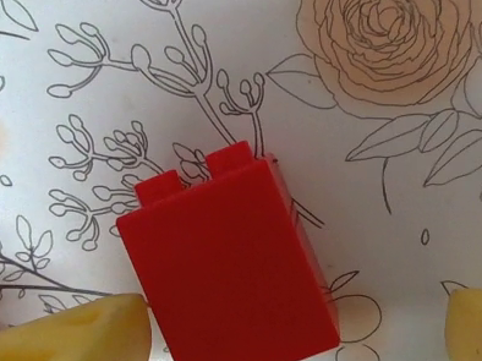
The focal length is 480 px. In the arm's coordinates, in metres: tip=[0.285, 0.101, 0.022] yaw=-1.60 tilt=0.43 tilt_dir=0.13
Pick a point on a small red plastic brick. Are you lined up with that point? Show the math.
Small red plastic brick: at (219, 247)
Spot straight below the gripper: (298, 313)
Offset right in the picture ≈ -0.013 m
Offset up in the picture ≈ 0.015 m
Picture right, in the arm's axes = (cos(yaw), sin(yaw)) = (cos(-1.60), sin(-1.60)) = (-0.029, -1.000)
Picture up, in the arm's axes = (-sin(yaw), cos(yaw)) = (1.000, -0.029)
Move = offset right × picture right + offset up × picture up = -0.013 × (-0.029, -1.000) + 0.015 × (1.000, -0.029) = (0.015, 0.013) m
Goal = tip + move = (0.285, 0.101) + (0.015, 0.013) = (0.300, 0.114) m
Distance to move = √(0.015² + 0.013²) = 0.01985 m
Lined up (within 0.02 m)? 0.01985 < 0.02, so yes
